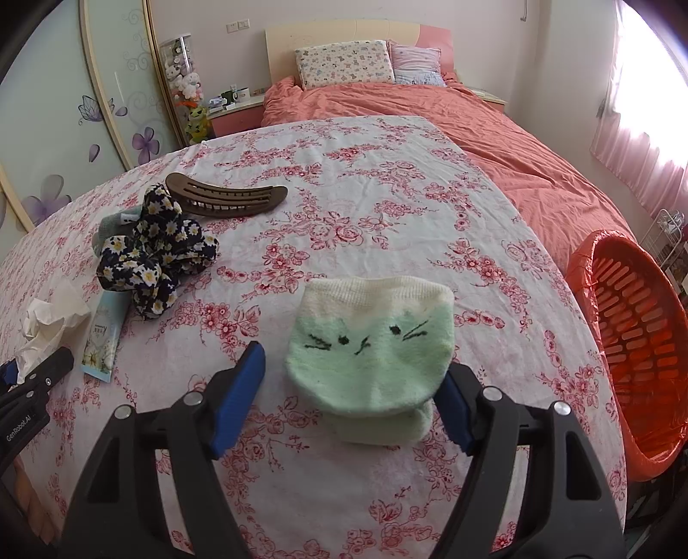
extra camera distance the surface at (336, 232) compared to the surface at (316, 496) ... 9.0 centimetres.
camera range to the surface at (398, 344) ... 9.6 centimetres.
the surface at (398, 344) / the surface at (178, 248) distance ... 12.9 centimetres.
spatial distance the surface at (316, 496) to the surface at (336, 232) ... 15.1 centimetres.
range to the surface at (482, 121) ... 105.6 centimetres.
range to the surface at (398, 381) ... 8.6 centimetres.
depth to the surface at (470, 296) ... 13.8 centimetres.
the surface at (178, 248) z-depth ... 13.2 centimetres.
